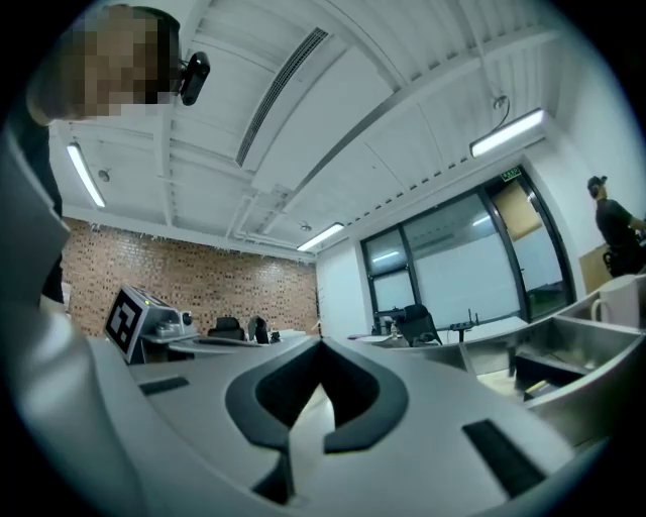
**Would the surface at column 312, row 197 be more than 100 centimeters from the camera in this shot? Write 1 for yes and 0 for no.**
1

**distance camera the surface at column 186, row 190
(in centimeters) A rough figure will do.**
The distance from the camera to the surface at column 186, row 190 is 175 centimeters.

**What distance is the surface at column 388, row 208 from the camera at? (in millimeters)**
Seen from the camera, the surface at column 388, row 208 lies at a depth of 2725 millimeters.

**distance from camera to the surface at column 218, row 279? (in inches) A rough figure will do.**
Seen from the camera, the surface at column 218, row 279 lies at a depth of 108 inches.

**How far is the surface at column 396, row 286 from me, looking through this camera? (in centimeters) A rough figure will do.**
The surface at column 396, row 286 has a depth from the camera of 274 centimeters.

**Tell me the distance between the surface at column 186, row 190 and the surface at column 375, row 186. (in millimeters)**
The surface at column 186, row 190 and the surface at column 375, row 186 sit about 3021 millimeters from each other.

